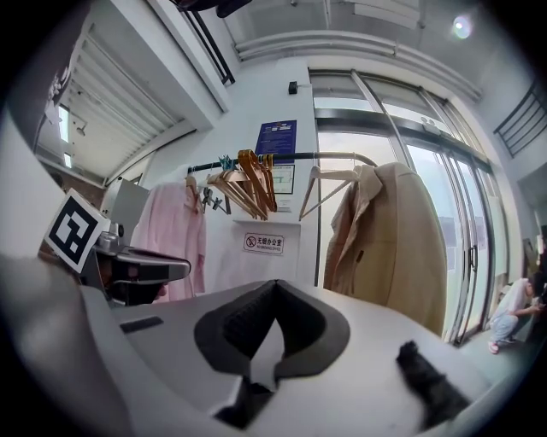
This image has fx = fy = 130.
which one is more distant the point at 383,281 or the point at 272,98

The point at 272,98

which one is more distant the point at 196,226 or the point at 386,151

The point at 386,151

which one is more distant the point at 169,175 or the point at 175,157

The point at 175,157

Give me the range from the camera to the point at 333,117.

About 45.5 in

